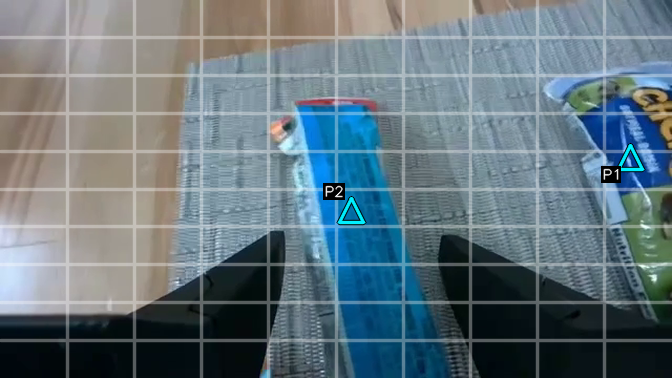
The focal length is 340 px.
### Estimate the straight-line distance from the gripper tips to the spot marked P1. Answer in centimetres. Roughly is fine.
8 cm from the fingertips.

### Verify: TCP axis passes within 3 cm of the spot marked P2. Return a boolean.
True

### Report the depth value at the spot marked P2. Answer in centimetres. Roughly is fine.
The depth is 11 cm.

